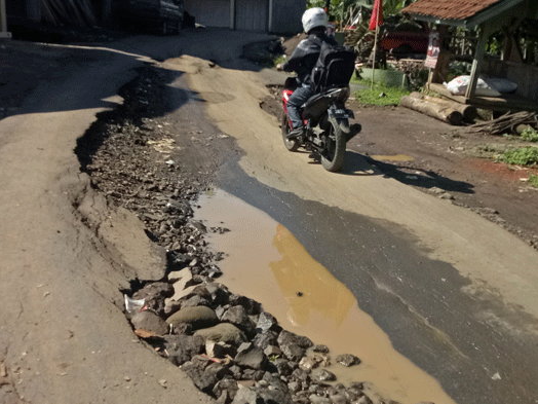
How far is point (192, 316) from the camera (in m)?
3.845
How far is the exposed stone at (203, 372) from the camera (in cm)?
323.2
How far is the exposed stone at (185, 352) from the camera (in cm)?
346.7
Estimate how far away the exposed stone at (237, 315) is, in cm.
403.5
